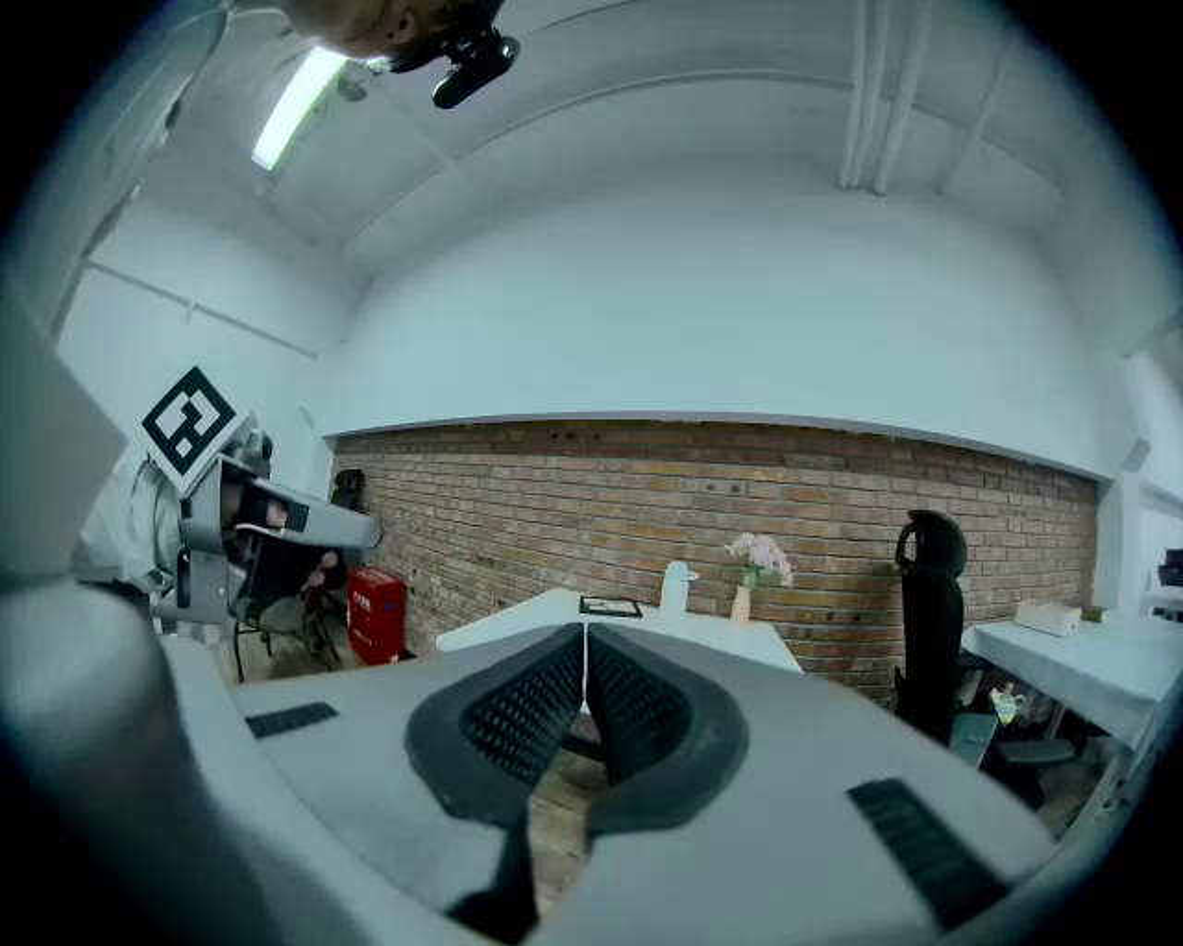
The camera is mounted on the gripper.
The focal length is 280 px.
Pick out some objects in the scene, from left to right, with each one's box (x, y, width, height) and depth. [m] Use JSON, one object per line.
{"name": "red metal cabinet", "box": [348, 567, 59, 98], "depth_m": 1.188}
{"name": "black picture frame", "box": [579, 595, 64, 24], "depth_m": 0.874}
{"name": "white jug", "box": [660, 562, 39, 55], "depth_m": 0.814}
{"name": "flower vase", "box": [730, 584, 20, 41], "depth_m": 0.752}

